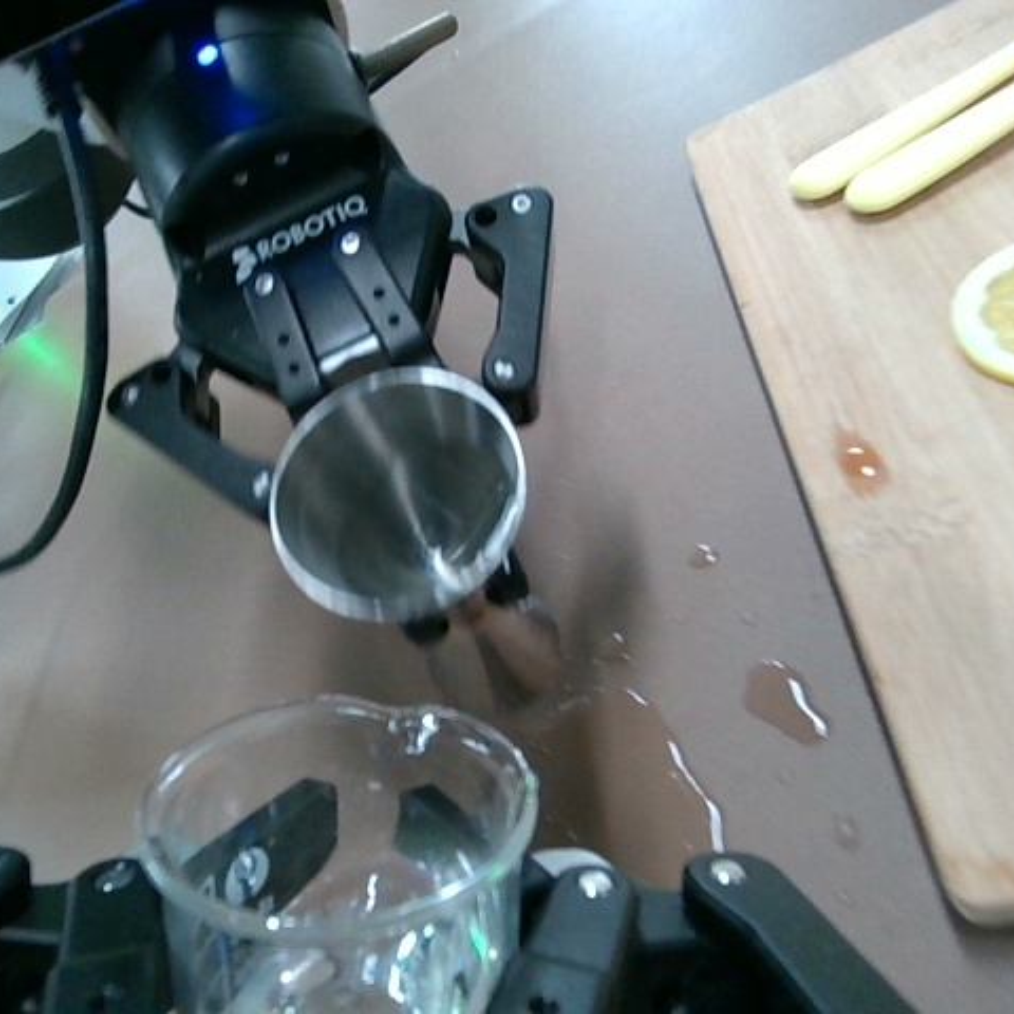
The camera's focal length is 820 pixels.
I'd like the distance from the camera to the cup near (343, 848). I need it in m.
0.141 metres
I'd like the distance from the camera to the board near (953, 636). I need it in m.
0.197 metres
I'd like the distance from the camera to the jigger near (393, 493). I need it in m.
0.180 metres
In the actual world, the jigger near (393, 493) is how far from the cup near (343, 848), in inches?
2.9 inches
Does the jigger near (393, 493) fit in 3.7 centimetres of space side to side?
no
